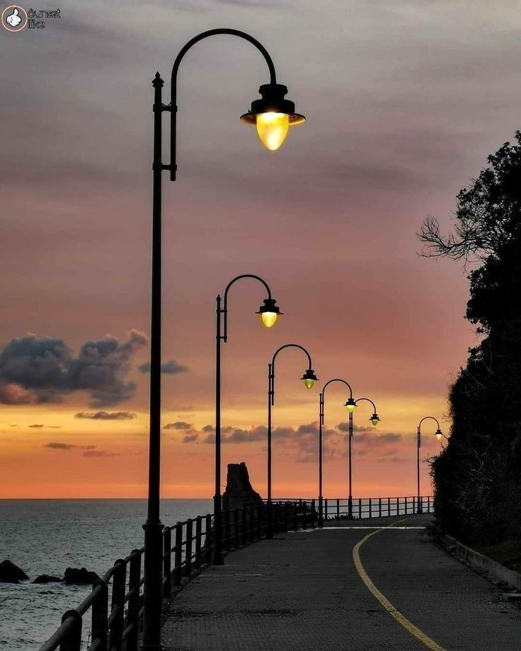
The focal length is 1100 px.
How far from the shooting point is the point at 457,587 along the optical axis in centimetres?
2098

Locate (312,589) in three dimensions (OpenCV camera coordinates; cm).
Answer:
(97, 491, 2050)

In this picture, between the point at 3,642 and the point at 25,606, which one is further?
the point at 25,606

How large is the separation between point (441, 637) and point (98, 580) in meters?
6.41

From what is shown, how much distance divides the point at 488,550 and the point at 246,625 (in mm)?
15101

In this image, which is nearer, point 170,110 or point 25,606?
point 170,110

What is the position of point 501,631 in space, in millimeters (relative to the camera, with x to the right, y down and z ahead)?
(3228, 4100, 14773)

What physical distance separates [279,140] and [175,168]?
65.2 inches

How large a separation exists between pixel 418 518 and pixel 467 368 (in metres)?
29.5

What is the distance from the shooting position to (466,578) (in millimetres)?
22922

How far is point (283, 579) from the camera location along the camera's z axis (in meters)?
22.5

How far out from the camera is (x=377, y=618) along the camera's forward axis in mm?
16125

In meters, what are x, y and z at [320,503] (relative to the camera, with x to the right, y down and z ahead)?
(2.85, 8.48, 52.56)

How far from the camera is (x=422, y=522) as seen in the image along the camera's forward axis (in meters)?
59.0

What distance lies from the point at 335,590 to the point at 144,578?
7570mm

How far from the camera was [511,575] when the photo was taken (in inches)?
824

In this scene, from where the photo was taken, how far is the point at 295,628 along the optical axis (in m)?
15.2

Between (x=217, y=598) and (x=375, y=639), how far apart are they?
18.6ft

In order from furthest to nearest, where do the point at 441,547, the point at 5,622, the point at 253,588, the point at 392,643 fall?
the point at 5,622, the point at 441,547, the point at 253,588, the point at 392,643

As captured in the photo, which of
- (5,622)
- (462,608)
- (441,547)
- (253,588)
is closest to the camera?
(462,608)

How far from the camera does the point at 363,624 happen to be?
15438 mm

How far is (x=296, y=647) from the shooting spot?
13477mm

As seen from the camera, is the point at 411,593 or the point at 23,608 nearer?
the point at 411,593
